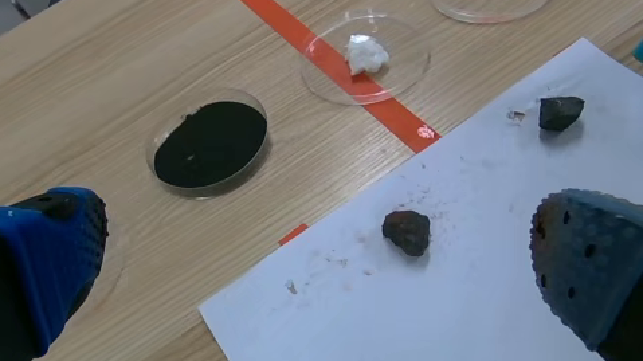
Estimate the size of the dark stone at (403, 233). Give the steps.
True span ≈ 2.4 cm
Edges: (383, 233), (428, 233)
Span in the image = 428 - 383 = 45 px
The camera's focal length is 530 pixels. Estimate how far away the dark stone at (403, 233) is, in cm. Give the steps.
Depth = focal length * true span / span in the image = 530 * 2.4 / 45 = 28.3 cm
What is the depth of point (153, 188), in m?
0.361
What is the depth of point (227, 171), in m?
0.350
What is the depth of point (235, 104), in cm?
38.4
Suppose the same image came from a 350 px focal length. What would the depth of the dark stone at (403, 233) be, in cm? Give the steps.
Depth = focal length * true span / span in the image = 350 * 2.4 / 45 = 18.7 cm
